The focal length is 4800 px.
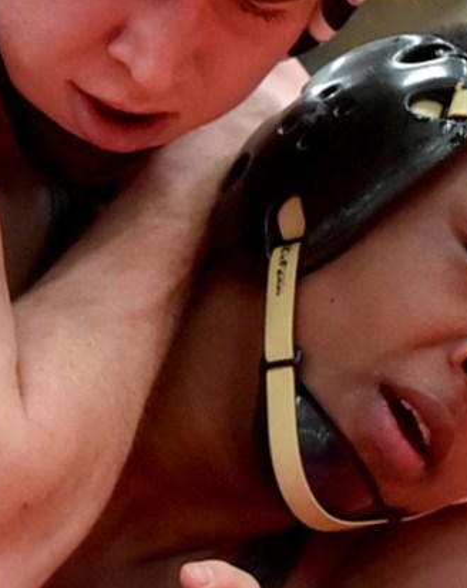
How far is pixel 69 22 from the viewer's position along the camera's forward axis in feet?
15.6

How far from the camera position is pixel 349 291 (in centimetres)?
508

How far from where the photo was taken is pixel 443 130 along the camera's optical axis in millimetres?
5113

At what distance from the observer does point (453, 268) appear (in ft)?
16.5

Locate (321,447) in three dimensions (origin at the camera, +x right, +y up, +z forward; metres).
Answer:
(0.09, -0.16, 4.96)

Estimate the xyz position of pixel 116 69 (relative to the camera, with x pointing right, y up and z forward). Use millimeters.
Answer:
(-117, 223, 4768)

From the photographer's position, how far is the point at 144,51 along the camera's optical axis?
469 centimetres

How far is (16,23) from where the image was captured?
15.9 ft

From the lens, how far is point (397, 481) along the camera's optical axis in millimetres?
4944

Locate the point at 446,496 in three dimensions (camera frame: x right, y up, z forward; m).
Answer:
(0.22, -0.21, 5.03)

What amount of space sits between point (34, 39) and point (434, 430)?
57 centimetres

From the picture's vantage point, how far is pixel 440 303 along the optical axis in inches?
196

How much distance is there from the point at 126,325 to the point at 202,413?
476mm

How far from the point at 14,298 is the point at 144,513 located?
12.9 inches

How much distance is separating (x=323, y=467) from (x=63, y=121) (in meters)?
0.45

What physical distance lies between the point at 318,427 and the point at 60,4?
55 centimetres

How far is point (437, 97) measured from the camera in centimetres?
519
